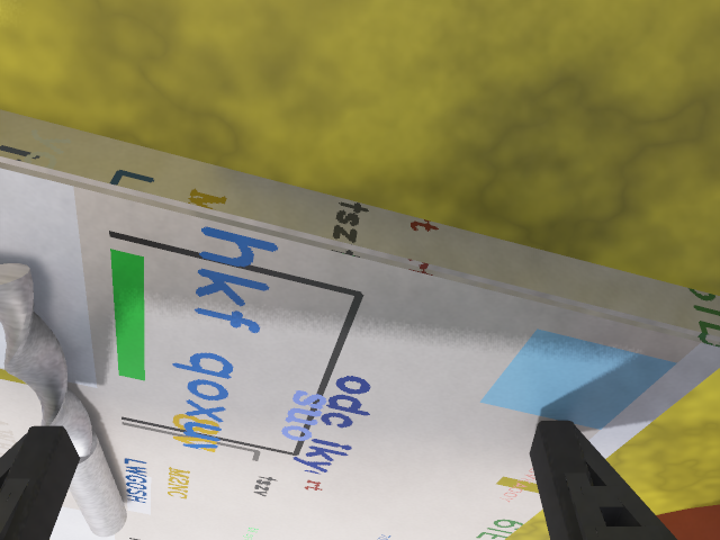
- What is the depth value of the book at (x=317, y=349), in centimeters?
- 10.0 cm
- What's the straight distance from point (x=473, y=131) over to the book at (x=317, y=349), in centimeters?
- 4.2 cm
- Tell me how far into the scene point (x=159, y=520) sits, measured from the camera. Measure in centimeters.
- 16.3 cm
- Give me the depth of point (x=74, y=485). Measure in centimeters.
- 12.8 cm
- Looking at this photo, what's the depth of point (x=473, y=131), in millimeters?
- 78 mm
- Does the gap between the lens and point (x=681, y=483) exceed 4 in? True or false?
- True
